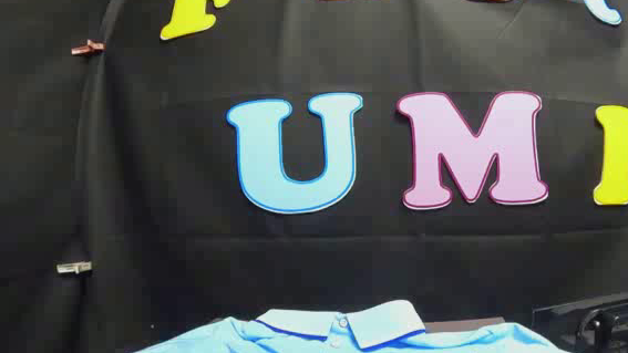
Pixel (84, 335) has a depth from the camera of 795 millimetres.
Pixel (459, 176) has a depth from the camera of 799 millimetres.
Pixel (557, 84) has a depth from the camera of 753 millimetres.
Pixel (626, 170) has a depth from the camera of 705 millimetres.
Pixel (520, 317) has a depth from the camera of 740 millimetres.
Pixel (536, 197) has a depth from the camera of 754 millimetres.
